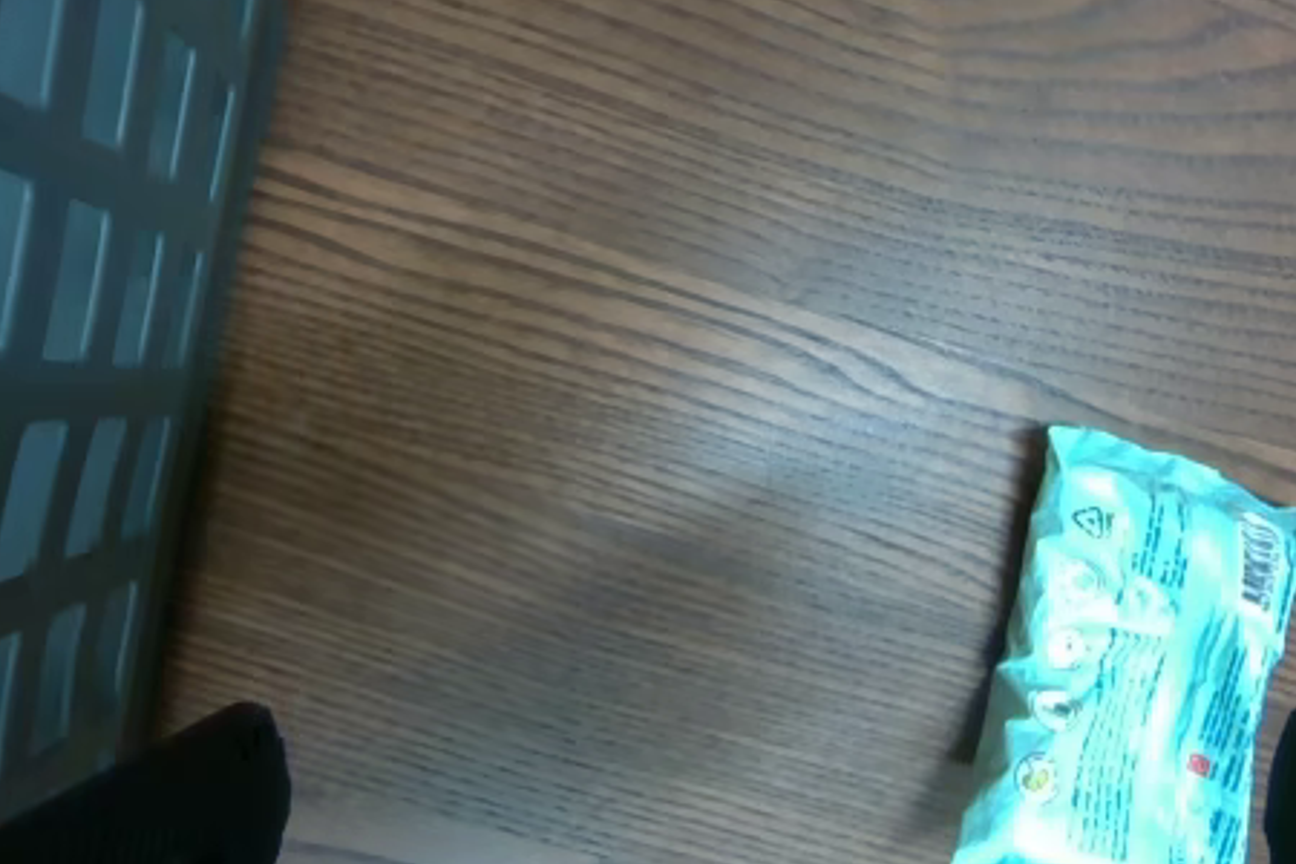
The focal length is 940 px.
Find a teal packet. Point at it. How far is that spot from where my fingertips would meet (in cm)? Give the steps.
Where the fingertips would meet: at (754, 761), depth ≈ 9.5 cm
Teal packet: at (1167, 565), depth ≈ 25.0 cm
Forward = object depth - fingertip depth = 25.0 - 9.5 = 15.5 cm
Right of the fingertips ≈ 10.9 cm
Down from the fingertips ≈ 0.3 cm
Straight-line distance = sqrt(forward^2 + right^2 + down^2) = sqrt(15.5^2 + 10.9^2 + 0.3^2) = 19.0 cm
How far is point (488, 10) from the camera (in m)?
0.257
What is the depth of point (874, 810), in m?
0.269
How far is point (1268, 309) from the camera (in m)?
0.279
